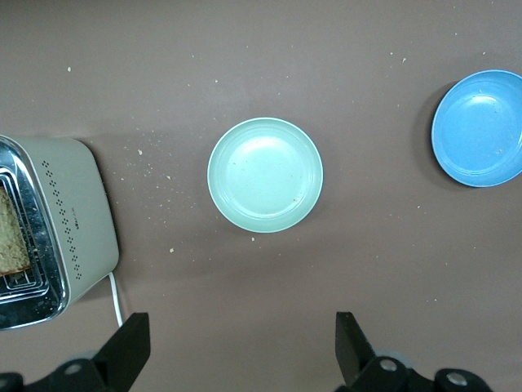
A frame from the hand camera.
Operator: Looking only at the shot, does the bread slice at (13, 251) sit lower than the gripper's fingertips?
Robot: no
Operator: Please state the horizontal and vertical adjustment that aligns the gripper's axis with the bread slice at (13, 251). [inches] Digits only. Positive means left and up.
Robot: [11.7, -0.8]
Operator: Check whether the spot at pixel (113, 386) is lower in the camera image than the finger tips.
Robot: yes
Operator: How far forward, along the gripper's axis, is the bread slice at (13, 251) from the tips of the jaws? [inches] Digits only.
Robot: 8.6
